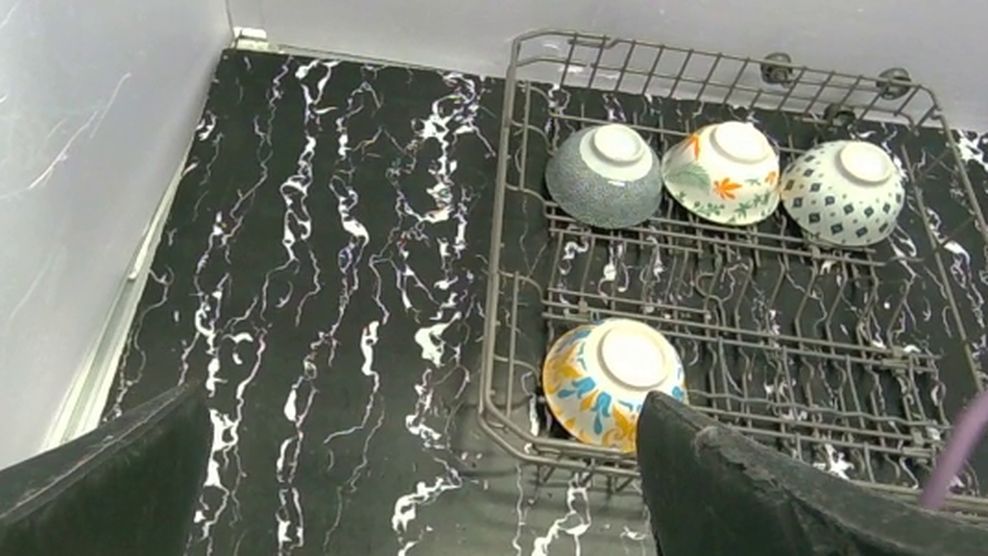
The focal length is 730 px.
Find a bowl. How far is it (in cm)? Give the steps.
Location: (601, 372)
Edges: (563, 427), (659, 331)
Apparent size = sqrt((659 - 563)^2 + (427 - 331)^2) = 136 px
Physical size: about 10.7 cm
Distance = focal length * physical size / apparent size = 730 * 10.7 / 136 = 57.4 cm
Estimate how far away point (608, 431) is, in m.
0.557
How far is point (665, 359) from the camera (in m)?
0.562
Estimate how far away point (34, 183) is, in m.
0.512
